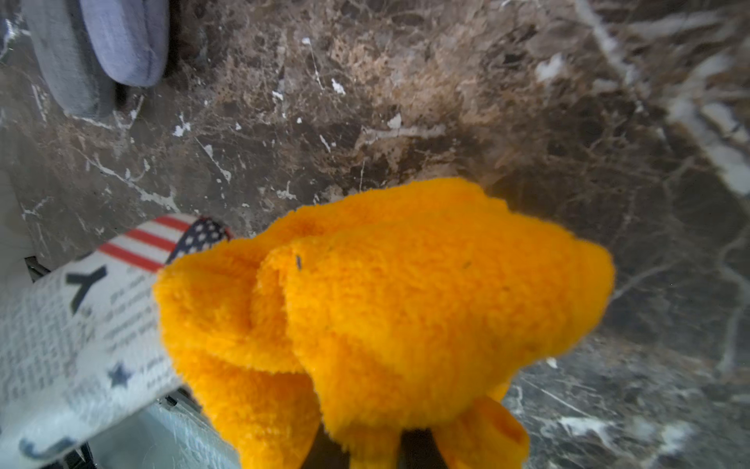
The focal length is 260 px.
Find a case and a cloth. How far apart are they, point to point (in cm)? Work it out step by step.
Case: at (73, 324), depth ≈ 9.3 cm
Cloth: at (405, 304), depth ≈ 6.4 cm
Gap in the image plane ≈ 11.5 cm
Depth gap = 9.3 - 6.4 = 2.9 cm
Distance = √(gap in the image plane² + depth gap²) = √(11.5² + 2.9²) = 11.9 cm
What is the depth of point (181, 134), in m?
0.200
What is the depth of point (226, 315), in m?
0.074
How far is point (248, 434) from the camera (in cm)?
8.3
